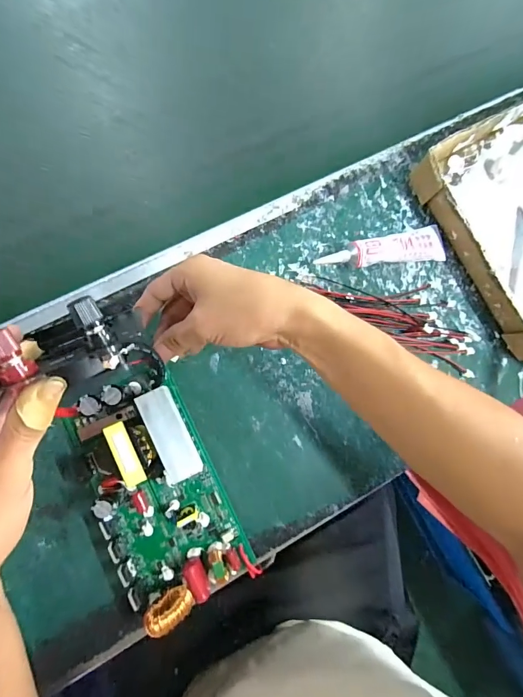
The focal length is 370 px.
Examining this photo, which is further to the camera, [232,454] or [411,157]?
[411,157]

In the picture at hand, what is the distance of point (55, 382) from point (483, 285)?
38.2cm

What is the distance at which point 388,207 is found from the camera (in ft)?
1.242

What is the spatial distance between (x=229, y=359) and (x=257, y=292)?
4.38 inches

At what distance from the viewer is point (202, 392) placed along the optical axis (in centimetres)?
33.3

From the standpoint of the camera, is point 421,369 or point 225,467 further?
point 225,467

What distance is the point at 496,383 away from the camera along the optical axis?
1.221 ft

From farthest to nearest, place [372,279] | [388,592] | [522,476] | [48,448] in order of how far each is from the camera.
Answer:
[388,592] > [372,279] > [48,448] > [522,476]

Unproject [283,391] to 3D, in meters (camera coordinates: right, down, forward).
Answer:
(0.020, 0.040, 0.344)

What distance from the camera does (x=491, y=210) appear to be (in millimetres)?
399

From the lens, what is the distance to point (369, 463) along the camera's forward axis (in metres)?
0.348

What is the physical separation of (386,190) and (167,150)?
105.3 cm

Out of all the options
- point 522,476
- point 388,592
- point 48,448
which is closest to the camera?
point 522,476

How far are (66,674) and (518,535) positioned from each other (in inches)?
14.12

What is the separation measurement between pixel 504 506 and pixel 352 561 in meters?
0.335

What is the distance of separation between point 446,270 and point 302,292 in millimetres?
213

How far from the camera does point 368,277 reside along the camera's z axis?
0.366 meters

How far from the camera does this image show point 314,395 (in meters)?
0.347

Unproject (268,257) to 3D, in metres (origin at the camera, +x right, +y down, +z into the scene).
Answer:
(0.007, -0.087, 0.356)

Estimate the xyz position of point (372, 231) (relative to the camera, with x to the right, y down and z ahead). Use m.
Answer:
(0.111, -0.118, 0.373)

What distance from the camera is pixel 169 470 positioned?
274mm

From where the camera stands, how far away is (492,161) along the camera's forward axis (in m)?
0.391
